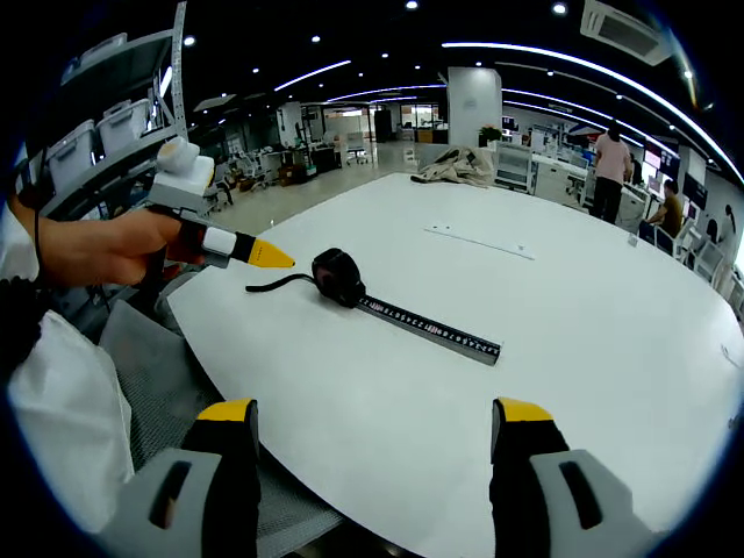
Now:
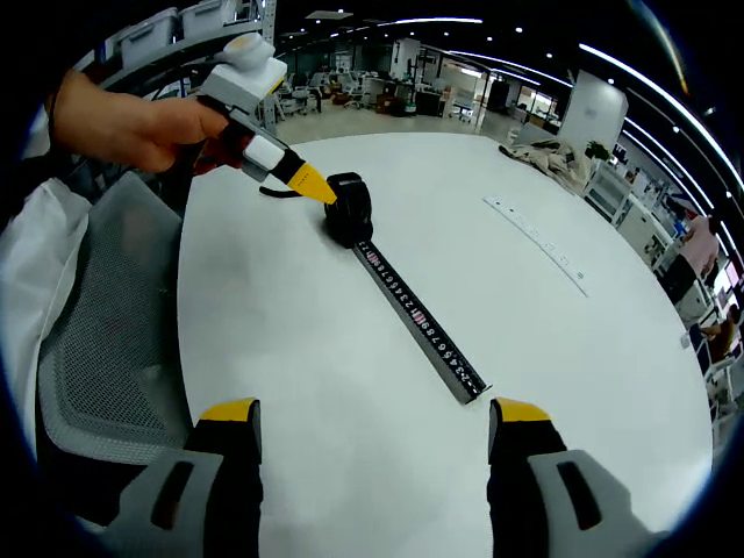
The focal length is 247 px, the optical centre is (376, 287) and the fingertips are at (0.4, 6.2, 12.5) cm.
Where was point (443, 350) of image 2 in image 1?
[460, 340]
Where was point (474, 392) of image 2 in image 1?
[495, 353]
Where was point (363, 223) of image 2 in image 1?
[356, 285]
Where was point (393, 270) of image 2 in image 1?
[396, 307]
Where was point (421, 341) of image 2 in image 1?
[442, 342]
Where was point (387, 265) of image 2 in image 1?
[390, 306]
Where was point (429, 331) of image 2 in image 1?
[444, 334]
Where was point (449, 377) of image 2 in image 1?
[473, 353]
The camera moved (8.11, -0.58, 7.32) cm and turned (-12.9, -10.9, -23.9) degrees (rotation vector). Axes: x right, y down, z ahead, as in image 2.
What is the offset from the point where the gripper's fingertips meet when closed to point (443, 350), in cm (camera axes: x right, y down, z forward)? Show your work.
In image 1: (460, 340)
Lens distortion: small
With the camera's turn undone = (460, 340) rotated by (12.9, 10.9, 23.9) degrees = (492, 327)
Disparity in x = 492 - 443 = 49 px
Pixels from centre = 492 - 376 = 116 px
Depth = (focal length · move right - pixels from centre · move ahead) / disparity = (247 · 8.11 - 116 · 7.32) / 49 = (2003.17 - 849.12) / 49 = 1154.05 / 49 = 23.6 cm
Right of the camera ≈ 6.7 cm
Down from the camera ≈ 6.3 cm
From the fingertips = (right, down, depth) - fingertips = (6.7, 6.3, 23.6) - (0.4, 6.2, 12.5) = (6.3, 0.1, 11.1) cm
Between the fingers? no
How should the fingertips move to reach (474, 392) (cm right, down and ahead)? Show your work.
In image 1: (495, 353)
Lens distortion: noticeable, but triangulation still works here
With the camera's turn undone = (495, 353) rotated by (12.9, 10.9, 23.9) degrees = (520, 355)
Disparity in x = 520 - 474 = 46 px
Pixels from centre = 520 - 376 = 144 px
Depth = (focal length · move right - pixels from centre · move ahead) / disparity = (247 · 8.11 - 144 · 7.32) / 46 = (2003.17 - 1054.08) / 46 = 949.09 / 46 = 20.6 cm
Right of the camera ≈ 9.4 cm
Down from the camera ≈ 10.0 cm
From the fingertips = (right, down, depth) - fingertips = (9.4, 10.0, 20.6) - (0.4, 6.2, 12.5) = (9.0, 3.8, 8.1) cm
Between the fingers? no
